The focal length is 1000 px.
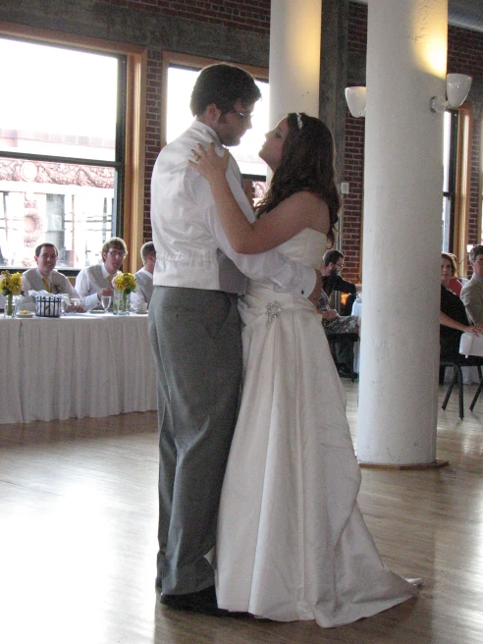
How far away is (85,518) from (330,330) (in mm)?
5694

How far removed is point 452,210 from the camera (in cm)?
1306

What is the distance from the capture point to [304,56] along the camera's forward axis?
6991 millimetres

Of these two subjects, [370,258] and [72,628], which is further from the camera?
[370,258]

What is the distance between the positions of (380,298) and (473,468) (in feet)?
3.64

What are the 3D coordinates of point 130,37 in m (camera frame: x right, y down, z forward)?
(-1.10, -2.80, 9.79)

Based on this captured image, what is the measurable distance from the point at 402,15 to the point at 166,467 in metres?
3.24

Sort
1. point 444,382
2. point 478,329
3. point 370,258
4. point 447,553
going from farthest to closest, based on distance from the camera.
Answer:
1. point 444,382
2. point 478,329
3. point 370,258
4. point 447,553

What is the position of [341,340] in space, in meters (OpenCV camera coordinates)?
(0.99, 0.18, 9.85)

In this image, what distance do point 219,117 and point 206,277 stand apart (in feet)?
1.67

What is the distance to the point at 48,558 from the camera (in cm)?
360

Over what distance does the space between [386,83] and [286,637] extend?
341 centimetres

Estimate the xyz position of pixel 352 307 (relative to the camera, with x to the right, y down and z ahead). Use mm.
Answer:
(1149, -147, 10269)

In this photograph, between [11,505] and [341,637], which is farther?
[11,505]

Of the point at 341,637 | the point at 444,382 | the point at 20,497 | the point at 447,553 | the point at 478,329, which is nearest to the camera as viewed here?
the point at 341,637

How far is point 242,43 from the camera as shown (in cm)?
1061

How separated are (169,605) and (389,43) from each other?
3.45 meters

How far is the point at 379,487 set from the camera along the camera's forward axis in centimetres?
500

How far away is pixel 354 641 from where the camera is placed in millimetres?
2856

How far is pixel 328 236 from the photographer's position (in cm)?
326

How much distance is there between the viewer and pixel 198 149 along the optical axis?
2974mm

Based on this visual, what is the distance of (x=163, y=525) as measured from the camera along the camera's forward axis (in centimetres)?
320

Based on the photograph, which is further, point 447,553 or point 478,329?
point 478,329
